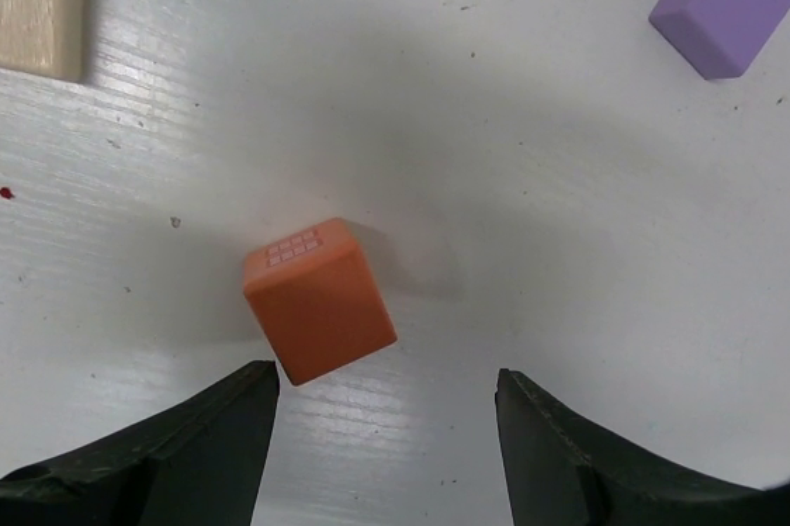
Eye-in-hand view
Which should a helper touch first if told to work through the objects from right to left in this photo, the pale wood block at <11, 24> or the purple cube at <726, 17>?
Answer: the purple cube
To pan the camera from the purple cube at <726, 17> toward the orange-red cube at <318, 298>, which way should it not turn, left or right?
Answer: right
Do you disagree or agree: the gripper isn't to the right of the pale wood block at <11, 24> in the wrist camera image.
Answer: disagree
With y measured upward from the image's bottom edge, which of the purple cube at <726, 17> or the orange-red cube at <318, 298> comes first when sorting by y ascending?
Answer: the orange-red cube
